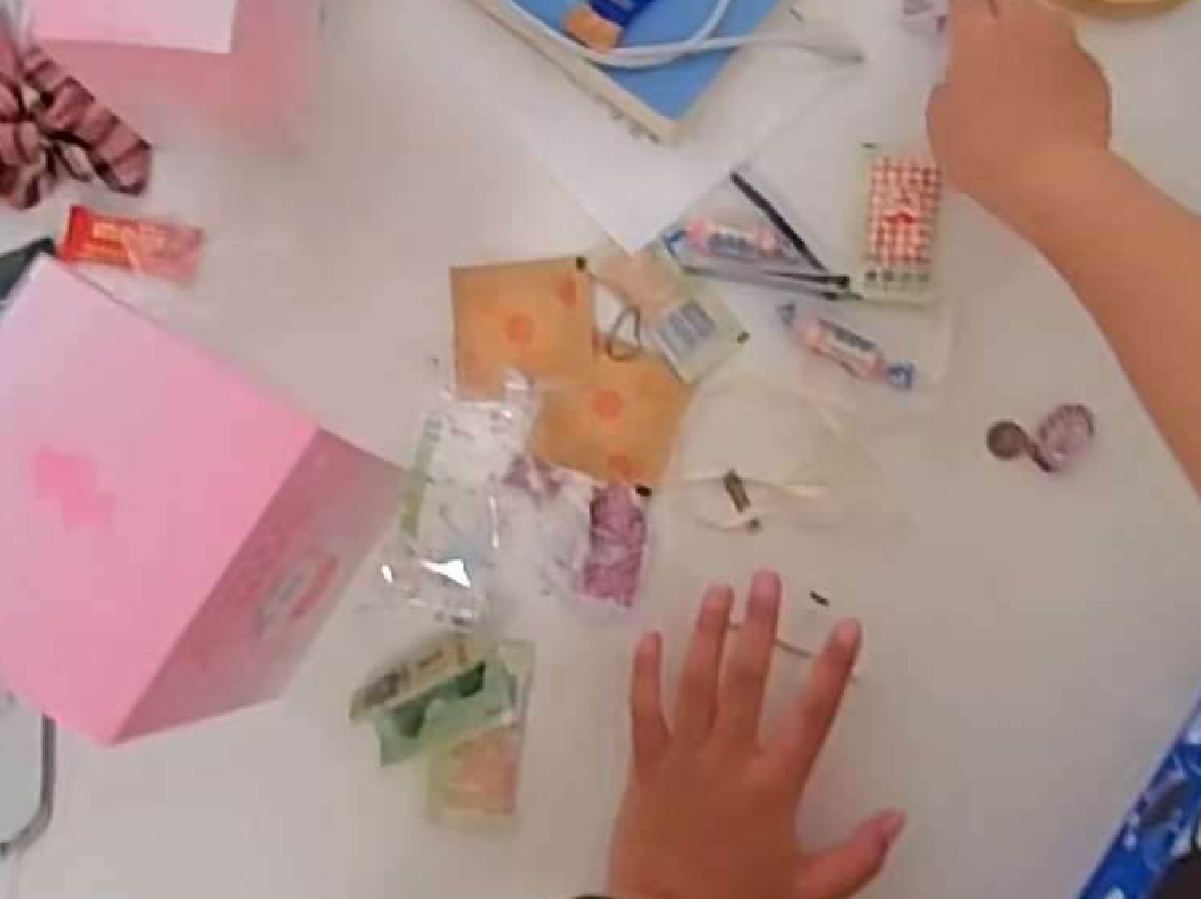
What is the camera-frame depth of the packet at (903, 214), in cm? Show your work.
Edges: (905, 150), (892, 300)
Physical span parallel to the image plane ≈ 7.3 cm
Apparent span = √((905 - 892)² + (300 - 150)²) = 151 px
Focal length ≈ 1160 px
Distance = focal length · physical span / apparent span = 1160 · 7.3 / 151 = 56.1 cm
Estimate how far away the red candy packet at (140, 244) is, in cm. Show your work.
Edges: (61, 232), (202, 257)
Physical span parallel to the image plane ≈ 6.9 cm
Apparent span = √((202 - 61)² + (257 - 232)²) = 143 px
Distance = focal length · physical span / apparent span = 1160 · 6.9 / 143 = 56.0 cm
